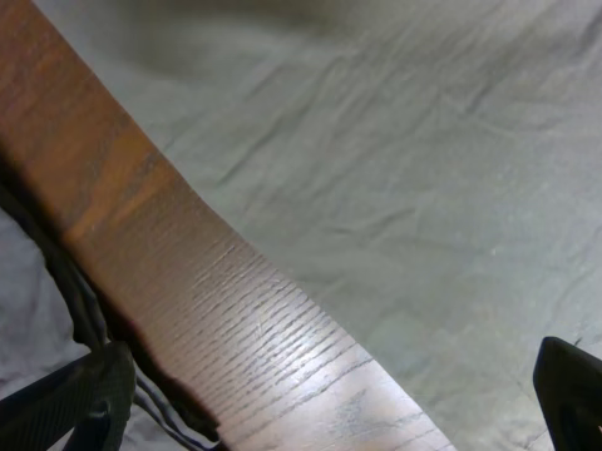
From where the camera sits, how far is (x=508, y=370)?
0.833ft

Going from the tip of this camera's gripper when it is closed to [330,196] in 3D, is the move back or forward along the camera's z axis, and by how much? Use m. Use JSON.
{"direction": "forward", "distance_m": 0.117}

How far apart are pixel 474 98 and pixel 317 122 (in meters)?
0.080

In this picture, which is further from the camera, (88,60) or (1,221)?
(1,221)

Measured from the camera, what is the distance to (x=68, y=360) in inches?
10.14

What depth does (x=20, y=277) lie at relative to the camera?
242 mm

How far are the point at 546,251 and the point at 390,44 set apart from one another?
14.7 cm

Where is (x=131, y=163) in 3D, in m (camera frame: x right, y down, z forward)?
(-0.092, -0.034, 0.228)

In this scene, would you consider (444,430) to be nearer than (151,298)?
No

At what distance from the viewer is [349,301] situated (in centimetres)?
23.9

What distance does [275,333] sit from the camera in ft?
0.839

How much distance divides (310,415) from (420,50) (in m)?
0.232

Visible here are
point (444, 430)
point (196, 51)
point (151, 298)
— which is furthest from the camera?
point (444, 430)

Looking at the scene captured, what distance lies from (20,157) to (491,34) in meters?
0.250

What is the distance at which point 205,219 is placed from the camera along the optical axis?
23.6 cm

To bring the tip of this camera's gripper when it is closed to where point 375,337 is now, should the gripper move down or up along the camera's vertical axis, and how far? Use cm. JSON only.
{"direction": "down", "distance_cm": 3.5}

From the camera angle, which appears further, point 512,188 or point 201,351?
point 201,351

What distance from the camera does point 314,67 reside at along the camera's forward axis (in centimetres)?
19.1

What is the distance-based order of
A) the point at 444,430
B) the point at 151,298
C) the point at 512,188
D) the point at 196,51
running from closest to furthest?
the point at 196,51, the point at 512,188, the point at 151,298, the point at 444,430

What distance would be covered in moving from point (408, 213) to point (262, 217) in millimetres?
78

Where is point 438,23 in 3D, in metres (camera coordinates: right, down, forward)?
(0.065, -0.096, 0.186)

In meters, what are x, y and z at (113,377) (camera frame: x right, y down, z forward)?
(-0.041, 0.033, 0.092)

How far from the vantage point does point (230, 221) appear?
0.217 metres

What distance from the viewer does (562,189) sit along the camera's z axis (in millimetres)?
213

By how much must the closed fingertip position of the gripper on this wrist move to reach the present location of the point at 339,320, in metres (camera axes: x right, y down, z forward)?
(0.017, 0.023, 0.150)

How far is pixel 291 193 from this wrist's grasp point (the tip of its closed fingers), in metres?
0.128

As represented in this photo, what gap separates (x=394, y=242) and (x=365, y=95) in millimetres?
80
